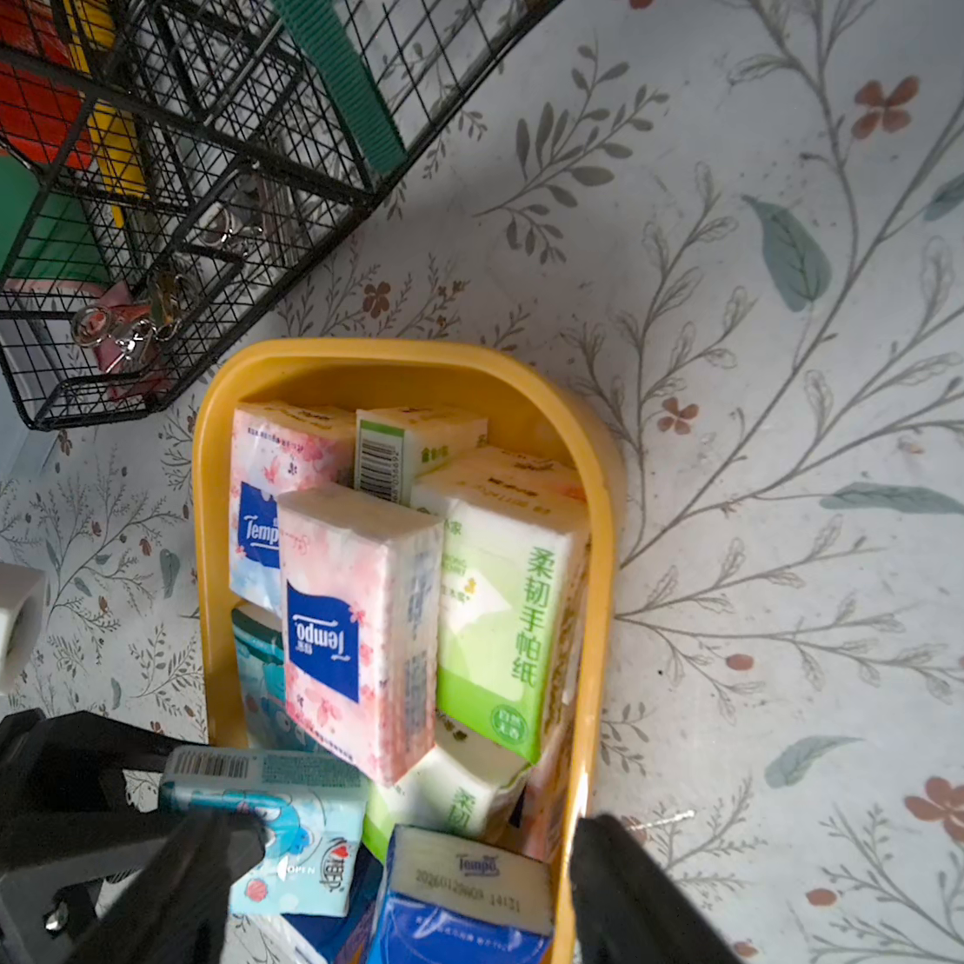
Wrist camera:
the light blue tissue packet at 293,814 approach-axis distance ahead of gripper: 7.8 centimeters
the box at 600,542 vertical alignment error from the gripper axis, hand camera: up 1.3 centimeters
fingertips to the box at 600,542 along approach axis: 7.1 centimeters
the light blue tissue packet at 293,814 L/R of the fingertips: left
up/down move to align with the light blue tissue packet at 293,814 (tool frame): down 9.4 centimeters
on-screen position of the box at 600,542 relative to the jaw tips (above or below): above
